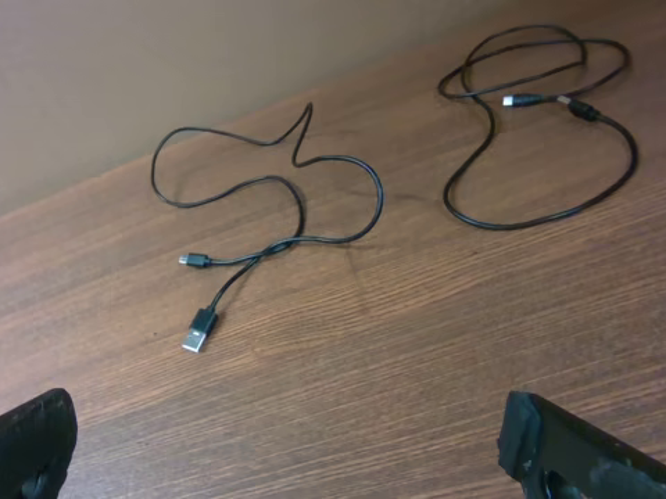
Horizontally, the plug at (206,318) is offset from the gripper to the left.
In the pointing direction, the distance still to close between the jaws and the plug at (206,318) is 0.183 m.
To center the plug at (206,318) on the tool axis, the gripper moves 0.061 m left and 0.097 m down.
